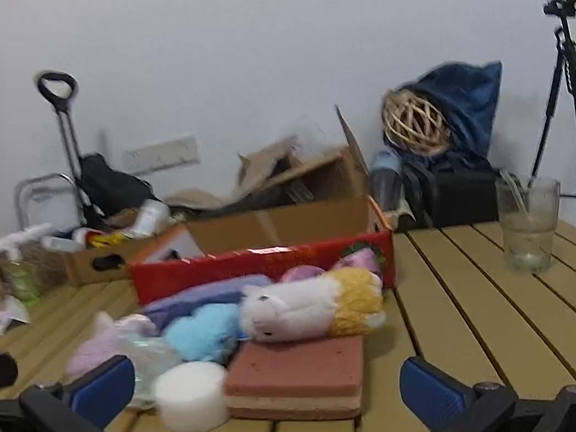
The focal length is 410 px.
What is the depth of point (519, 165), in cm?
111.3
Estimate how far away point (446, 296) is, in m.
0.42
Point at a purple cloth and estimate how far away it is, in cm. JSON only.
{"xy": [163, 312], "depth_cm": 41.1}
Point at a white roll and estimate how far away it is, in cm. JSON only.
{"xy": [187, 393], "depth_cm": 28.4}
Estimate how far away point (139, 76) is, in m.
1.17
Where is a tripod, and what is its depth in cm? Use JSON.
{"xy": [570, 64], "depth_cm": 74.5}
